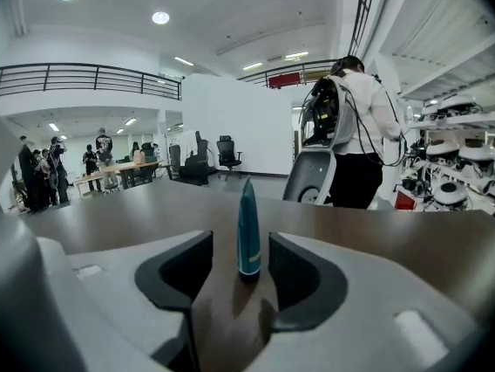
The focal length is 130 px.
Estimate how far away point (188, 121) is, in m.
4.407
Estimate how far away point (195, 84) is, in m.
3.987
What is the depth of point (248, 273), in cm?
10.7
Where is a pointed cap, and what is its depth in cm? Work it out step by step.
Location: (248, 230)
Opposite edges: (237, 230), (259, 230)
Size in the image = 259 − 237 = 22 px
Real size ≈ 1.8 cm
Distance = focal length × real size ÷ size in the image = 130 × 1.8 ÷ 22 = 10.6 cm
